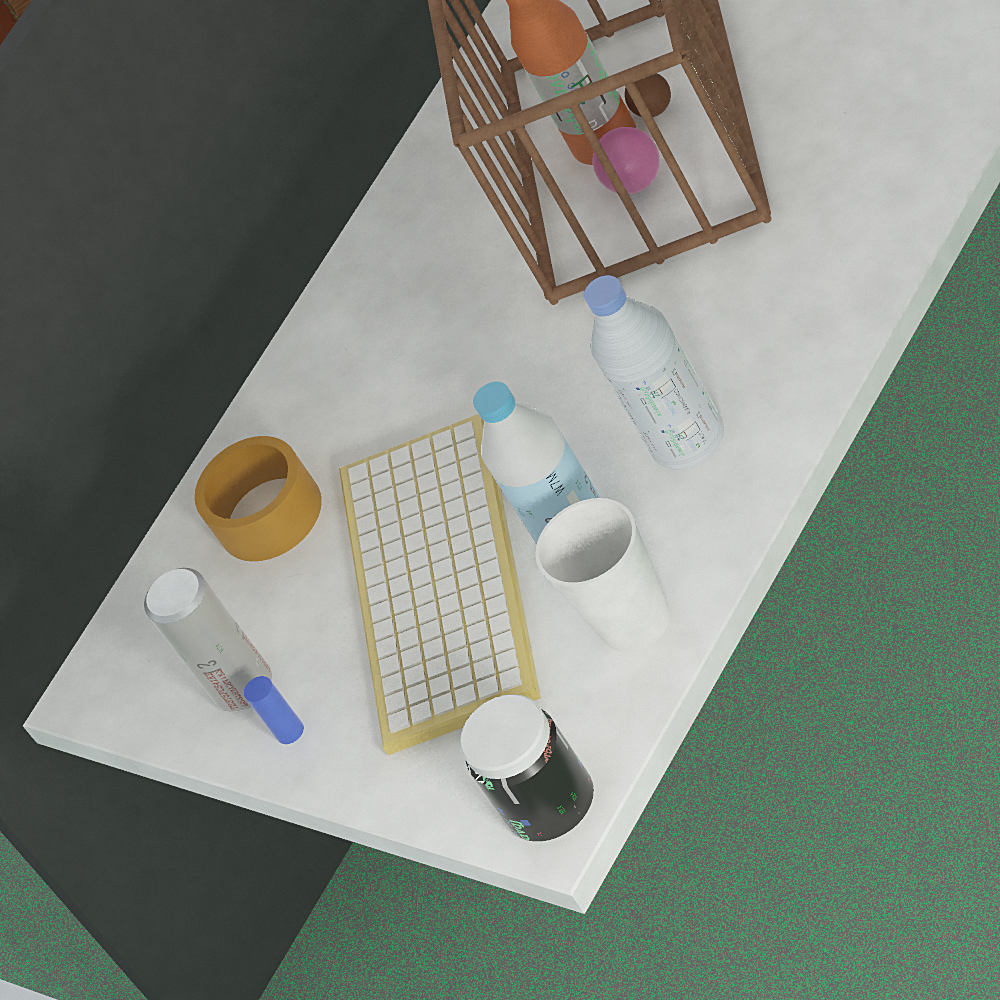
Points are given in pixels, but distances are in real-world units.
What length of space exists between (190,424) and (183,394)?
0.031 m

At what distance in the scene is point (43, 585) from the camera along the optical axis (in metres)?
3.628

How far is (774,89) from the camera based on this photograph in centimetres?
353.6

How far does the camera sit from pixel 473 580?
330.9 centimetres

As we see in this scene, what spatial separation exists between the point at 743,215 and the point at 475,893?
2.746 ft

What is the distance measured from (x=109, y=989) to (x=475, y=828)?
0.991 meters

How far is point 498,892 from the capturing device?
3960 mm

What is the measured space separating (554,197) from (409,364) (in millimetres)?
212

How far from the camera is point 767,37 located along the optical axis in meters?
3.577

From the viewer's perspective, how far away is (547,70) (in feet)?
11.404

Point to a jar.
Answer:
[526, 768]

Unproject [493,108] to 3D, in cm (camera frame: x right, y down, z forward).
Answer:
(-0.6, -34.3, 365.7)

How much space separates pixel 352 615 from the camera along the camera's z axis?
11.025 feet

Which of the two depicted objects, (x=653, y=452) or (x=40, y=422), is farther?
(x=40, y=422)

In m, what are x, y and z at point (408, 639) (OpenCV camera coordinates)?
(-0.072, 0.110, 3.298)

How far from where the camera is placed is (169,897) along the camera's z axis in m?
3.854

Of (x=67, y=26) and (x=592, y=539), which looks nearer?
(x=592, y=539)

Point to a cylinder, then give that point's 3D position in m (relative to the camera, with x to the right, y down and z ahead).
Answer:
(273,710), at (-0.178, 0.165, 3.272)
